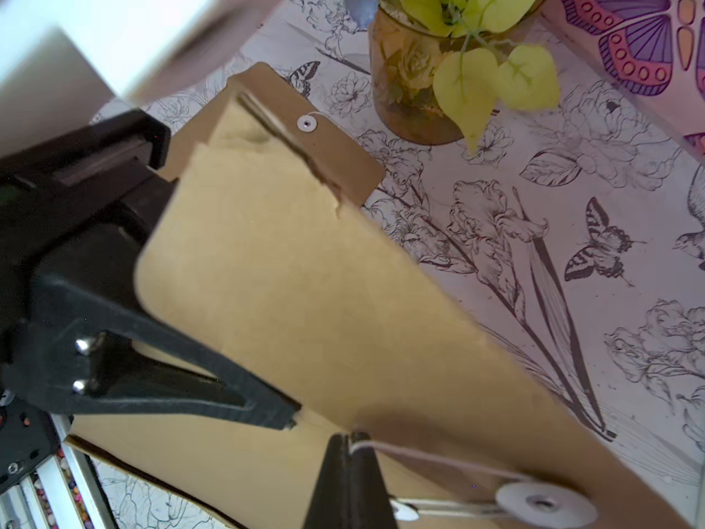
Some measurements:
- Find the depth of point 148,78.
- 0.062 m from the camera.
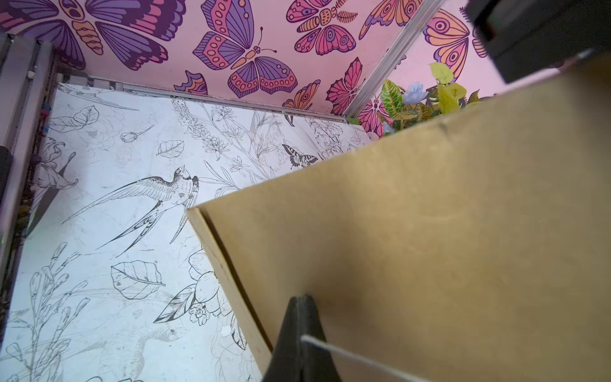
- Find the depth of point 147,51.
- 0.413 m from the camera.
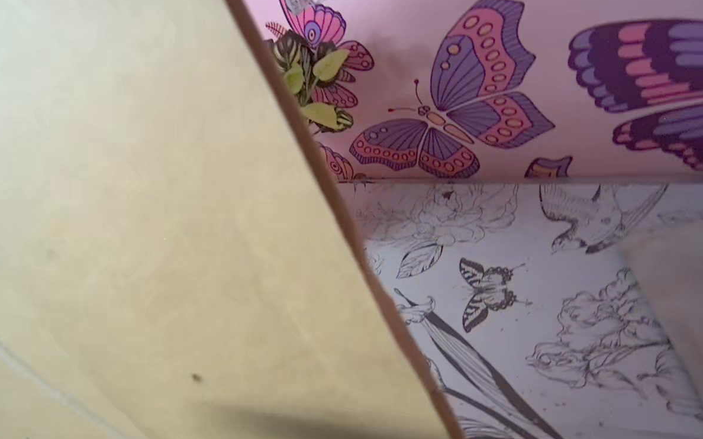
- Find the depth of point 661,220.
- 0.453 m from the camera.
